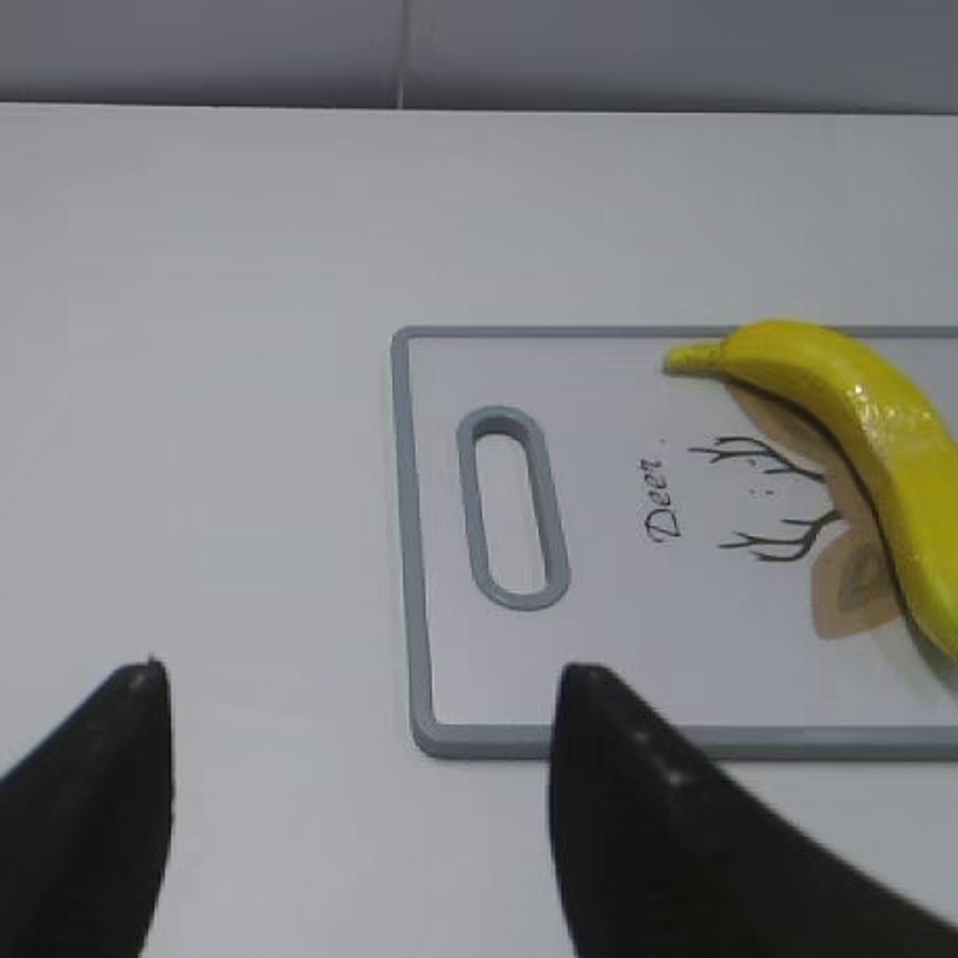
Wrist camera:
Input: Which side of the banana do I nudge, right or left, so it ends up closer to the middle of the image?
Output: Right
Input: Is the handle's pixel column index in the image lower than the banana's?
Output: Yes
